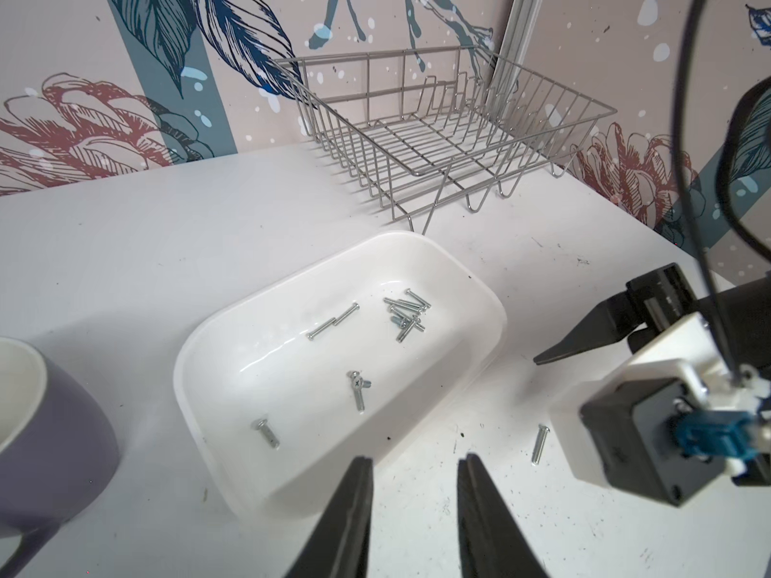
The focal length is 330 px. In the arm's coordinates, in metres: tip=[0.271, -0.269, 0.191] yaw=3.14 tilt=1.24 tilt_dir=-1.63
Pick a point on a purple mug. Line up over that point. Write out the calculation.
Purple mug: at (38, 446)
Where the gripper would land: (376, 551)
Offset right in the image: about -0.176 m
Offset up in the image: about 0.027 m
Image right, in the arm's axes = (cos(yaw), sin(yaw)) = (cos(3.14), sin(3.14)) = (-1.000, 0.002)
Image up, in the arm's axes = (-sin(yaw), cos(yaw)) = (-0.002, -1.000)
Move = offset right * image right + offset up * image up = -0.176 * (-1.000, 0.002) + 0.027 * (-0.002, -1.000) = (0.176, -0.027) m
New position = tip + move = (0.271, -0.269) + (0.176, -0.027) = (0.447, -0.296) m
Length of the move = sqrt(0.176^2 + (-0.027)^2) = 0.178 m
Lined up already (within 0.02 m)? 0.178 >= 0.02, so no
